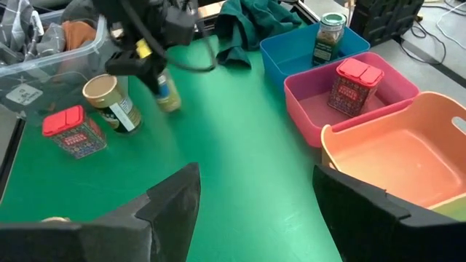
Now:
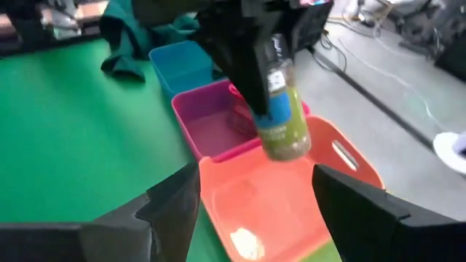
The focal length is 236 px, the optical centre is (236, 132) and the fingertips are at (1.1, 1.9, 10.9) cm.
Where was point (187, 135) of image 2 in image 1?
[301, 110]
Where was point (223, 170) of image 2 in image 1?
[341, 139]
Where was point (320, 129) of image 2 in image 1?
[436, 105]
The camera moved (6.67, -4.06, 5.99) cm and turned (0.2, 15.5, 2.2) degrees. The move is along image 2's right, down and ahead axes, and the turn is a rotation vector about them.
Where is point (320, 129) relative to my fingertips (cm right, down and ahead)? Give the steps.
Match in image 1: (436, 105)
Lens distortion: small, but the point shifts too little to triangulate reliably
Depth by eye ≈ 34.2 cm
Right of the camera = (x − centre x) × depth / focal length = (320 − 236) × 34.2 / 236 = 12.2 cm
Down from the camera = (y − centre y) × depth / focal length = (129 − 132) × 34.2 / 236 = -0.4 cm
From the fingertips = (right, down, depth) − fingertips = (12.2, -0.4, 34.2) − (1.1, 1.9, 10.9) = (11.1, -2.3, 23.3) cm
Between the fingers? no
